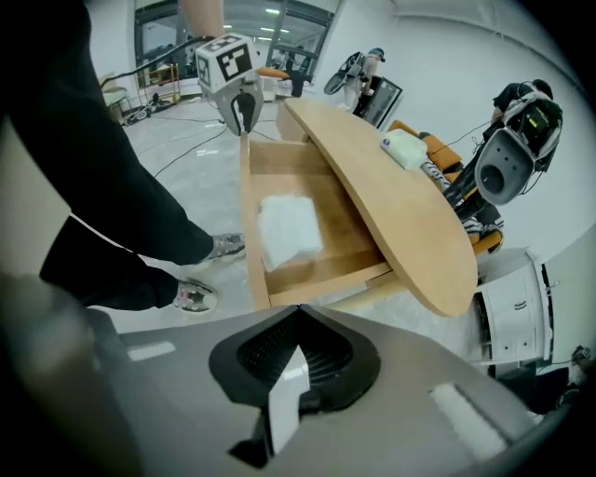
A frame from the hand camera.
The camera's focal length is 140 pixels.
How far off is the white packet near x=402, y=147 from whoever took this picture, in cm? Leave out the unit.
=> 32.8
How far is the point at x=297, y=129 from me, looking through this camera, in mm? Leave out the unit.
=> 349
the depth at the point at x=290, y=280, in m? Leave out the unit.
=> 0.219
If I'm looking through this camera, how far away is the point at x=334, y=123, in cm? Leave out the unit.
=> 38.7
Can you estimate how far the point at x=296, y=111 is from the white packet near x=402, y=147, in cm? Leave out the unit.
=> 35.0
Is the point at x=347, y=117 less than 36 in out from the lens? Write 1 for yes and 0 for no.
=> 1
